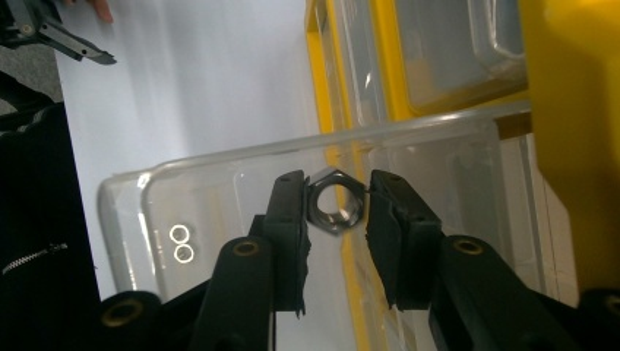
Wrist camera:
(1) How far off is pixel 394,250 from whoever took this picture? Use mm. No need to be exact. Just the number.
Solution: 81
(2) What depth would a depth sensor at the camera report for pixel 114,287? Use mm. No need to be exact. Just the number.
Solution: 343
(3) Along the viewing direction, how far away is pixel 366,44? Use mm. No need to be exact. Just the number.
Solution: 160
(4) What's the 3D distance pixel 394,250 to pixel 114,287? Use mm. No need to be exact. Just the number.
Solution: 365
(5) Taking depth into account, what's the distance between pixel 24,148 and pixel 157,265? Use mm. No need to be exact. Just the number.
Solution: 264
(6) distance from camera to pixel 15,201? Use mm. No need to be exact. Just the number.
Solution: 354
